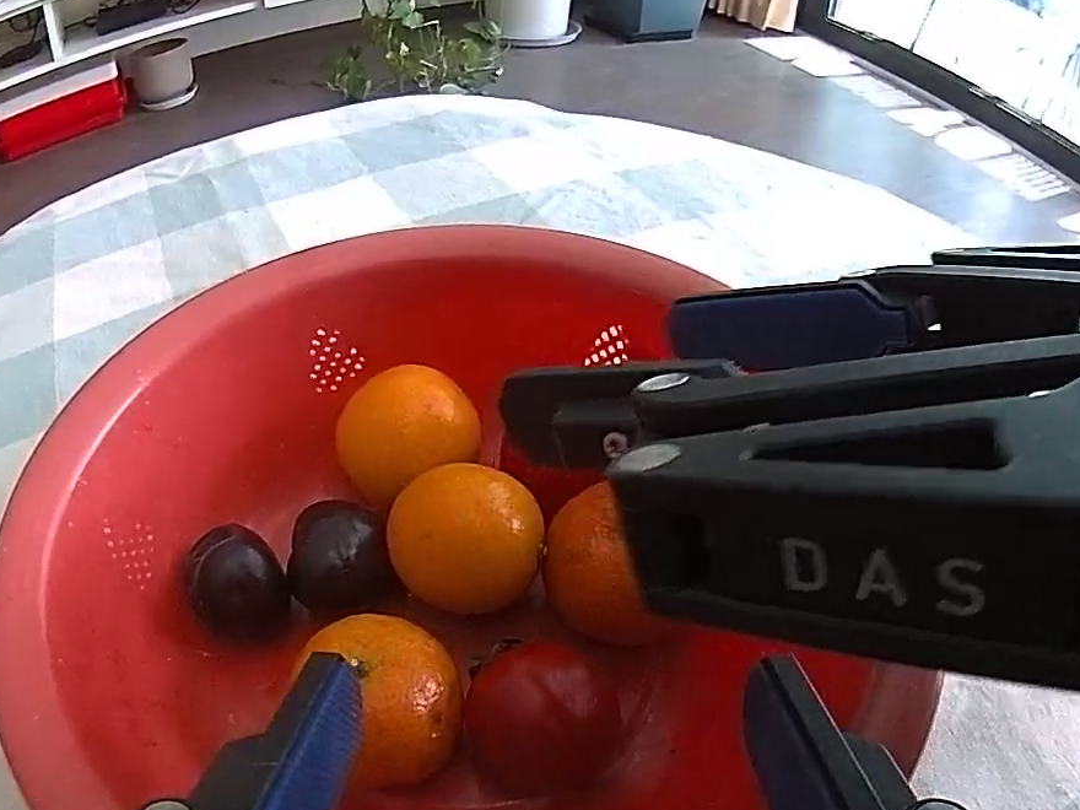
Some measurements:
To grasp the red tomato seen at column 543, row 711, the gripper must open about 0.03 m.
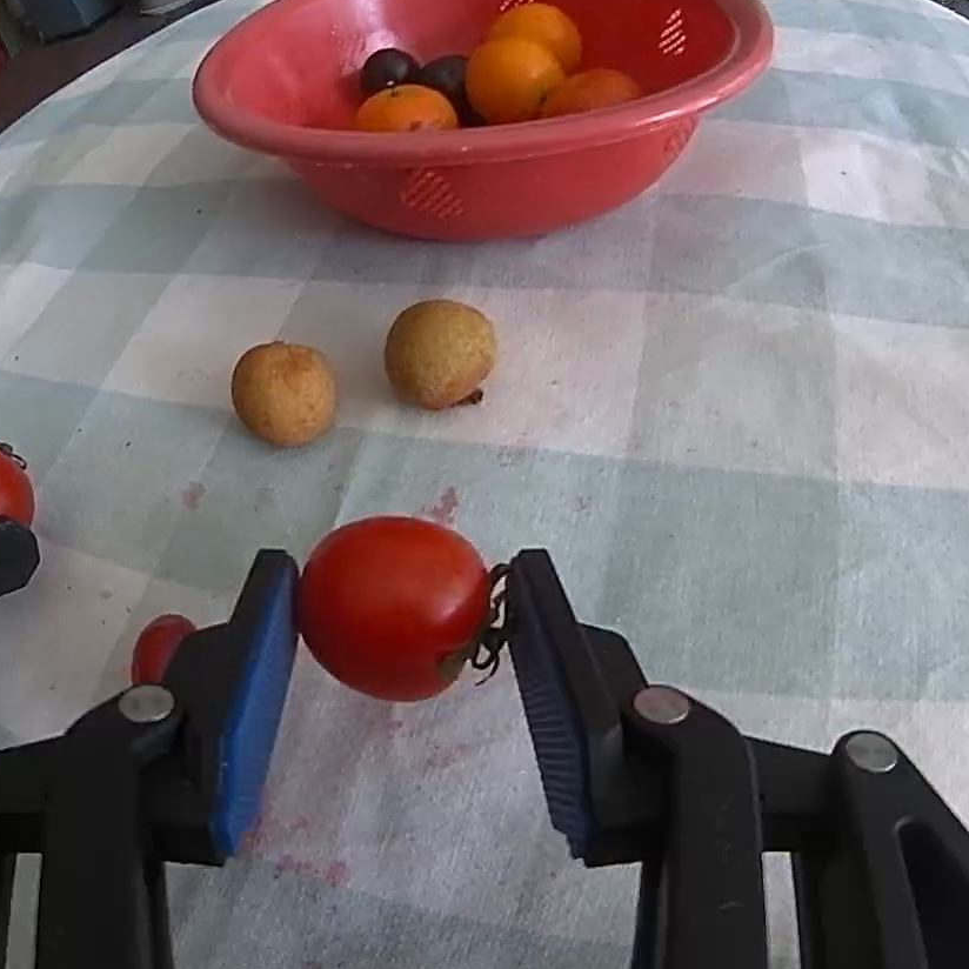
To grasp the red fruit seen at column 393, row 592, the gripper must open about 0.03 m.
